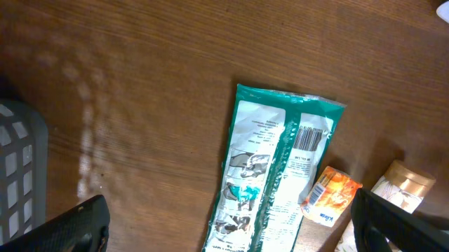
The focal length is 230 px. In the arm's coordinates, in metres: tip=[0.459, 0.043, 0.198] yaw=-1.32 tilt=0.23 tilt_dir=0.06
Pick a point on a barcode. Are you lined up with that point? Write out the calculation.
Barcode: at (309, 135)
Going straight down, the gripper lands at: (217, 117)
Offset right in the image ~ 0.117 m
Offset up in the image ~ -0.020 m
Image right, in the arm's axes = (cos(yaw), sin(yaw)) = (cos(-1.32), sin(-1.32)) = (0.248, -0.969)
Image up, in the arm's axes = (-sin(yaw), cos(yaw)) = (0.969, 0.248)
Move = offset right * image right + offset up * image up = 0.117 * (0.248, -0.969) + (-0.020) * (0.969, 0.248) = (0.010, -0.118) m
New position = tip + move = (0.459, 0.043) + (0.010, -0.118) = (0.469, -0.075) m
Distance to move = sqrt(0.010**2 + (-0.118)**2) = 0.118 m
Lined up (within 0.02 m)? 0.118 >= 0.02, so no
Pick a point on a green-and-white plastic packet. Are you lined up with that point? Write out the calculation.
Green-and-white plastic packet: at (284, 122)
Going straight down, the gripper lands at: (217, 117)
Offset right in the image ~ 0.082 m
Offset up in the image ~ -0.001 m
Image right, in the arm's axes = (cos(yaw), sin(yaw)) = (cos(-1.32), sin(-1.32)) = (0.248, -0.969)
Image up, in the arm's axes = (-sin(yaw), cos(yaw)) = (0.969, 0.248)
Move = offset right * image right + offset up * image up = 0.082 * (0.248, -0.969) + (-0.001) * (0.969, 0.248) = (0.019, -0.080) m
New position = tip + move = (0.459, 0.043) + (0.019, -0.080) = (0.478, -0.037) m
Distance to move = sqrt(0.019**2 + (-0.080)**2) = 0.082 m
Lined up (within 0.02 m)? 0.082 >= 0.02, so no
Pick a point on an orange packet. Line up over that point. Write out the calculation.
Orange packet: at (331, 195)
Going straight down, the gripper lands at: (217, 117)
Offset right in the image ~ 0.149 m
Offset up in the image ~ -0.098 m
Image right, in the arm's axes = (cos(yaw), sin(yaw)) = (cos(-1.32), sin(-1.32)) = (0.248, -0.969)
Image up, in the arm's axes = (-sin(yaw), cos(yaw)) = (0.969, 0.248)
Move = offset right * image right + offset up * image up = 0.149 * (0.248, -0.969) + (-0.098) * (0.969, 0.248) = (-0.058, -0.169) m
New position = tip + move = (0.459, 0.043) + (-0.058, -0.169) = (0.401, -0.126) m
Distance to move = sqrt((-0.058)**2 + (-0.169)**2) = 0.179 m
Lined up to begin with (within 0.02 m)? 0.179 >= 0.02, so no
